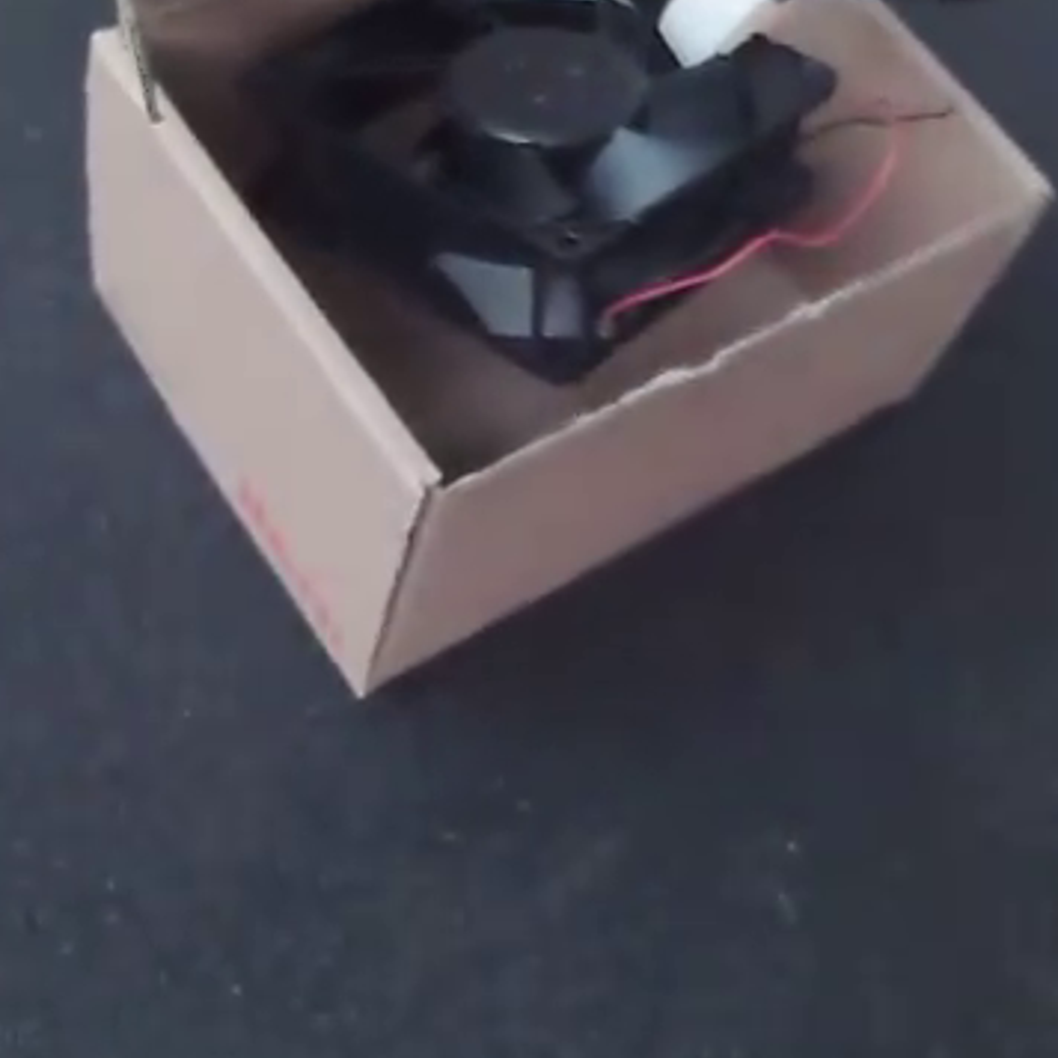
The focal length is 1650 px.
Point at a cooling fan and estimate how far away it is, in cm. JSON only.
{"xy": [503, 138], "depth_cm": 32.8}
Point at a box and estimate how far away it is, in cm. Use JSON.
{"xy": [417, 485], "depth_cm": 28.1}
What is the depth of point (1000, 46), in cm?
52.6
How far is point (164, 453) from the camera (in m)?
0.379
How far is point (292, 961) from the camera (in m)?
0.330
